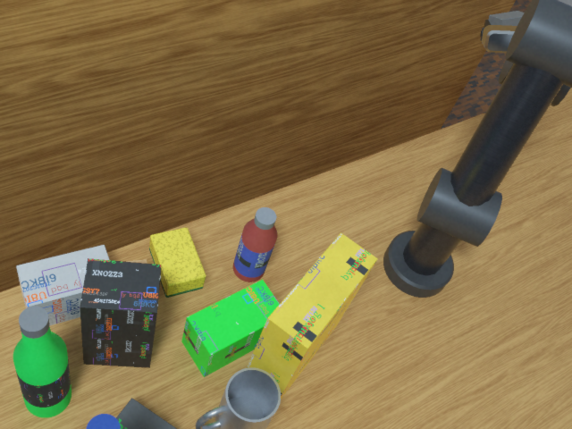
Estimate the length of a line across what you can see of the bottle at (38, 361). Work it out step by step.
Real size ≈ 5.7 cm
Edge pixels: (15, 365), (67, 358)
Apparent size = √((67 - 15)² + (365 - 358)²) = 52 px
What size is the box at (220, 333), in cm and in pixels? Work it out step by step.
Real size ≈ 14.4 cm
Edge pixels: (188, 351), (277, 302)
Apparent size = √((277 - 188)² + (351 - 302)²) = 102 px
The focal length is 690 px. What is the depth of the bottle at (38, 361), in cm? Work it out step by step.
Distance = focal length · real size / apparent size = 690 · 5.7 / 52 = 75.6 cm
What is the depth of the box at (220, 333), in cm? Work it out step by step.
Distance = focal length · real size / apparent size = 690 · 14.4 / 102 = 97.4 cm
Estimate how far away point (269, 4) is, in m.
1.326
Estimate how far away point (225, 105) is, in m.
1.508
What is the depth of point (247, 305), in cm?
96.5
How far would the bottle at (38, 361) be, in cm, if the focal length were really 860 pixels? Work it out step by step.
Distance = focal length · real size / apparent size = 860 · 5.7 / 52 = 94.3 cm
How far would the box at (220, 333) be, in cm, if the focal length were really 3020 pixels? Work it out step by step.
Distance = focal length · real size / apparent size = 3020 · 14.4 / 102 = 426.4 cm
